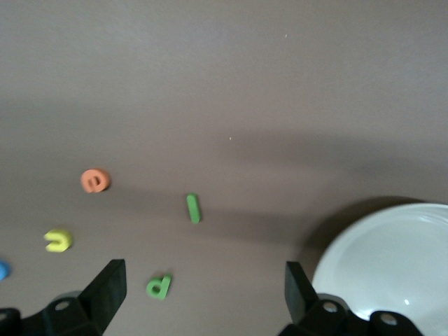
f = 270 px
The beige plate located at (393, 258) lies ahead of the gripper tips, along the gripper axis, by 11.5 cm.
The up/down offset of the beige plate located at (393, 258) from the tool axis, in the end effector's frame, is 4.9 cm down.
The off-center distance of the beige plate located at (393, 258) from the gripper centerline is 19.0 cm to the right.
